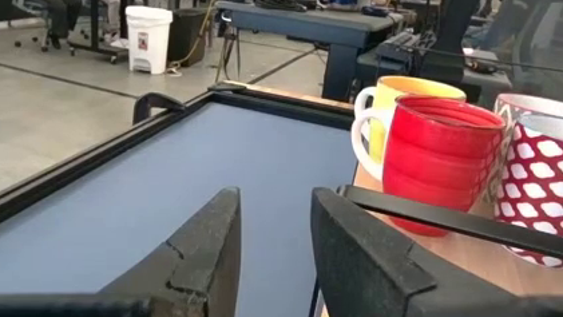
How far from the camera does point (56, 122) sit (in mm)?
2422

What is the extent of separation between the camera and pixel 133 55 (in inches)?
136.65

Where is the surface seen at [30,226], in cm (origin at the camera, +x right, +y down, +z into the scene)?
(-23.5, 6.4, 38.6)

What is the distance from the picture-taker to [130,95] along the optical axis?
301.0cm

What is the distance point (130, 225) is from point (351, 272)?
371 mm

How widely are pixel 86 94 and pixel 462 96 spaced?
293.4 cm

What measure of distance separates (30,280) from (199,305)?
0.339 metres

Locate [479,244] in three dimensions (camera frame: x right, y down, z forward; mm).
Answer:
(169, 73, 396)

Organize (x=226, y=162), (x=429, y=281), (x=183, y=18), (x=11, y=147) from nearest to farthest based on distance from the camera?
(x=429, y=281)
(x=226, y=162)
(x=11, y=147)
(x=183, y=18)

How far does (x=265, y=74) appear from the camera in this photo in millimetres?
3535

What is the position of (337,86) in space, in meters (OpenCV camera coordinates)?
(0.144, -0.191, 1.151)

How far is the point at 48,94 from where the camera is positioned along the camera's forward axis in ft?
9.255

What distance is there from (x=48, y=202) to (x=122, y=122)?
227.0 cm

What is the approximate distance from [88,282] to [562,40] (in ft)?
6.870

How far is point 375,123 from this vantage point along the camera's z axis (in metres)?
0.468

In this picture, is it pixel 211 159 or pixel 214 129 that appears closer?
pixel 211 159

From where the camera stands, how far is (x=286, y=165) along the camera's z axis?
0.592m

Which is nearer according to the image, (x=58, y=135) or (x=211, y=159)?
(x=211, y=159)

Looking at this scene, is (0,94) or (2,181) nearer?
(2,181)

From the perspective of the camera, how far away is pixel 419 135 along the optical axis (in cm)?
36.4

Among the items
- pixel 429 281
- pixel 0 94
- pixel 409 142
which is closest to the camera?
pixel 429 281

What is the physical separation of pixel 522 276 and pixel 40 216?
423 mm

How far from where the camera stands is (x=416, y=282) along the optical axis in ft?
0.213
